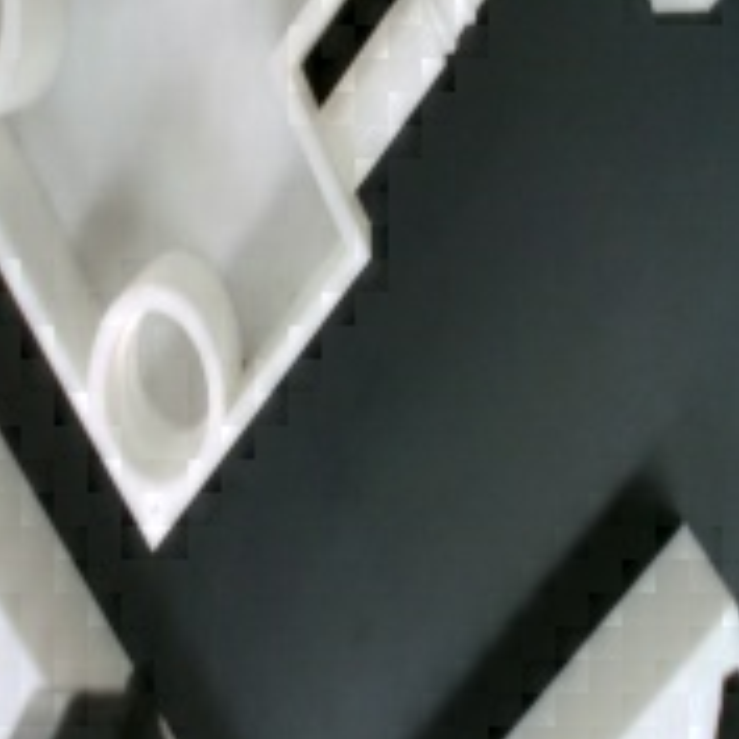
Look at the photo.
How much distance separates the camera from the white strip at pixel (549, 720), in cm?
Somewhere near 20.2 cm.
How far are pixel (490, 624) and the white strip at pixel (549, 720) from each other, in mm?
I get 24 mm.
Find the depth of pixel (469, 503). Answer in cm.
About 20.0 cm from the camera.
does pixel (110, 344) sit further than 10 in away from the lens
No
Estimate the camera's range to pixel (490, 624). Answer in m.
Depth: 0.206 m.
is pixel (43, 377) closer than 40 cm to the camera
Yes
